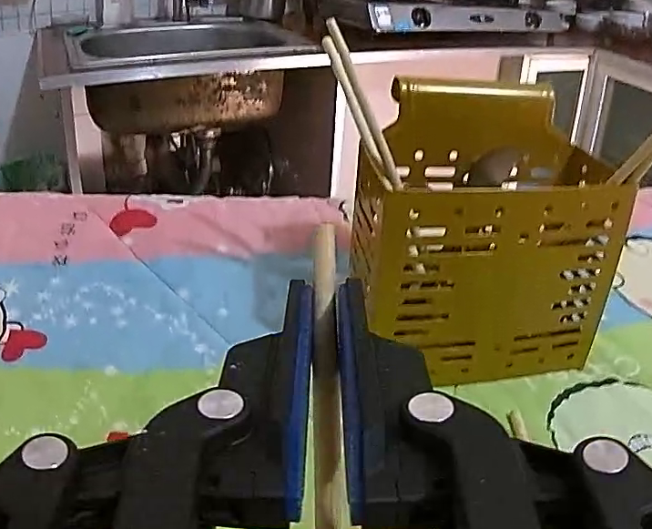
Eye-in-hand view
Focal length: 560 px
Operator: Out of the surface at (310,56) and the surface at (125,407), which one is the farther away? Use a full sentence.
Robot: Of the surface at (310,56) and the surface at (125,407), the camera is farther from the surface at (310,56).
Operator: Find the distance between the surface at (310,56) and the surface at (125,407). Use a full sentence.
Robot: The distance of the surface at (310,56) from the surface at (125,407) is about 926 millimeters.
Operator: Quick one: depth of the surface at (171,260)? Use a full sentence.
Robot: From the lens, the surface at (171,260) is about 409 millimeters away.
Operator: The surface at (143,449) is how far from the camera? Use a full sentence.
Robot: The surface at (143,449) sits 70 millimeters from the camera.
Operator: Could you estimate how far the surface at (472,425) is from the camera? Use a full sentence.
Robot: The surface at (472,425) sits 75 millimeters from the camera.
Operator: What distance separates the surface at (506,109) from the camera? Use a full sentence.
Robot: The distance between the lens and the surface at (506,109) is 323 millimeters.
Operator: Please report the distance between the lens and the surface at (559,34). Use a full sentence.
Robot: Relative to the camera, the surface at (559,34) sits at a depth of 1598 millimeters.
Operator: I'd like to know the distance between the surface at (506,109) and the surface at (472,425). Use a full sentence.
Robot: A string stretched from the surface at (506,109) to the surface at (472,425) would measure 288 millimeters.
